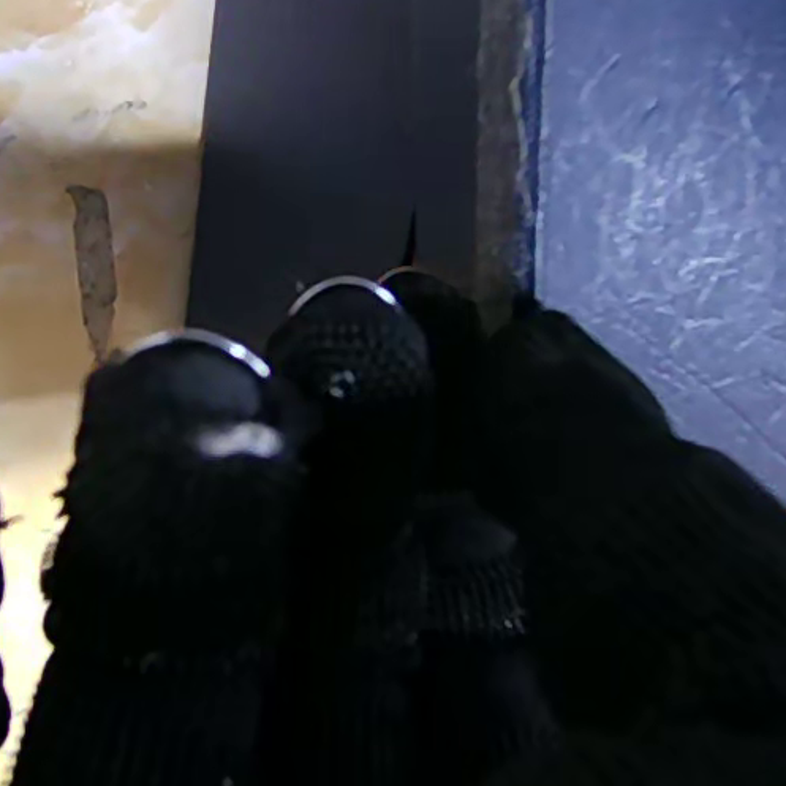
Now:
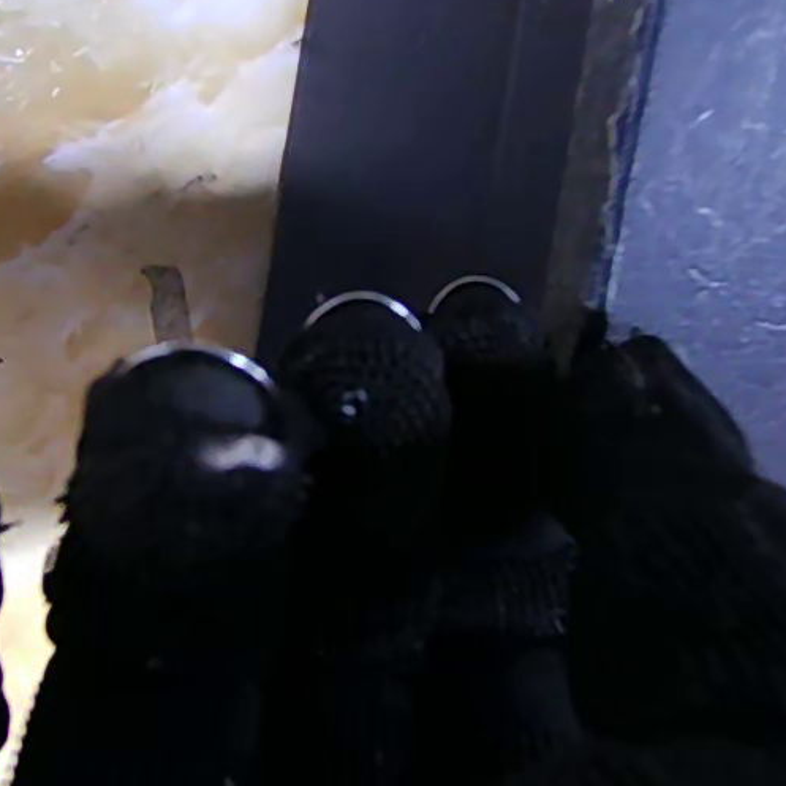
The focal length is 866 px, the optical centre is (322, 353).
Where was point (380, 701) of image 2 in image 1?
on the gripper
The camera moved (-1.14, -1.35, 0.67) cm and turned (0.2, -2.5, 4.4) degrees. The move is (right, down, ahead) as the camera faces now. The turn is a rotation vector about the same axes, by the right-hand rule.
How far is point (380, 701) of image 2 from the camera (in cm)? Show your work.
In image 1: it moves with the camera, so can't triangulate
Depth ≈ 9.0 cm
